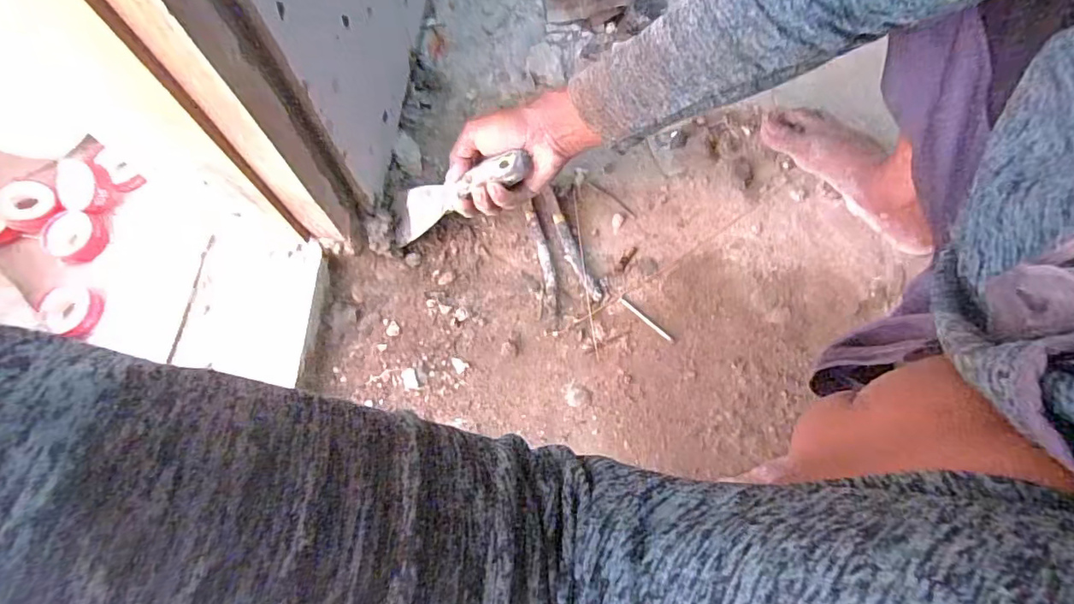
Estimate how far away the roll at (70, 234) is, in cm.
57.5
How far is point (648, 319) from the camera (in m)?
0.59
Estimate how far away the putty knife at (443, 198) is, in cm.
55.7
